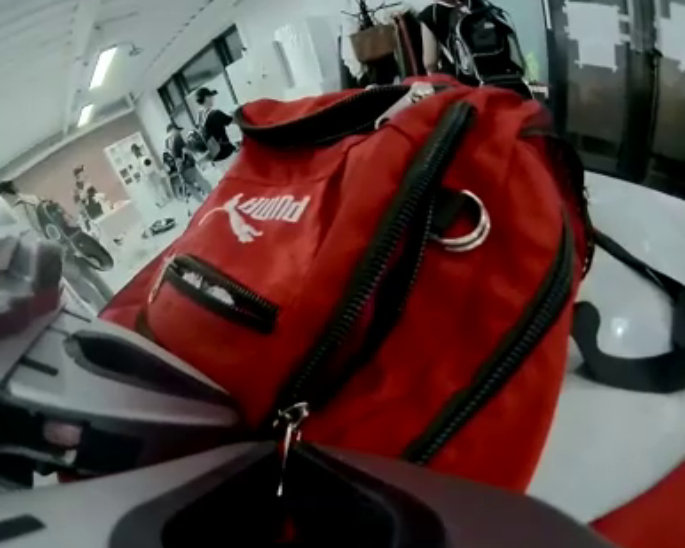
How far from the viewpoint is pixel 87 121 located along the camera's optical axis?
3.496 meters

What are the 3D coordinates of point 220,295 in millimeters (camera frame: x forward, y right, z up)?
(143, -70, -11)

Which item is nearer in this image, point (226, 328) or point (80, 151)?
point (226, 328)

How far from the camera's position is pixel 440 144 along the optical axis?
0.136m

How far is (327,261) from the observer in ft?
0.426

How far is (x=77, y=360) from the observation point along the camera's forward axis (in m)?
0.089

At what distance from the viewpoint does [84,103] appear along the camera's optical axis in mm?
2946

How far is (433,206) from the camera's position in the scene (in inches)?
5.21

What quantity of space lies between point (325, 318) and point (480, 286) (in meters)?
0.072

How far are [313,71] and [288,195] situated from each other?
9.807ft

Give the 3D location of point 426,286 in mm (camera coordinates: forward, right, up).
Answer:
(126, 39, -5)

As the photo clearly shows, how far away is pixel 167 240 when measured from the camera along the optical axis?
3351 millimetres

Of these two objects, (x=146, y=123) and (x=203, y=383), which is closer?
(x=203, y=383)

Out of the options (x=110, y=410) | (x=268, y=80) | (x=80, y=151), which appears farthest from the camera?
(x=80, y=151)

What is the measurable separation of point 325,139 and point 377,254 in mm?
135

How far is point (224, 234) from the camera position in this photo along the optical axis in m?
0.178

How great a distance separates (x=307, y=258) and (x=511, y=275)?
0.102 meters

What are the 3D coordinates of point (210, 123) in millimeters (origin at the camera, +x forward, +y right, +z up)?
(2569, -1373, 1720)

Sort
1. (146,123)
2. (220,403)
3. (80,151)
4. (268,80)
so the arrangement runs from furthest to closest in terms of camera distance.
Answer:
(146,123) → (80,151) → (268,80) → (220,403)

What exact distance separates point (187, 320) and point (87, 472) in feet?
0.343

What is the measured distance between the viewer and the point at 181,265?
16.2cm

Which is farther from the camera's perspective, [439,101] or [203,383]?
[439,101]
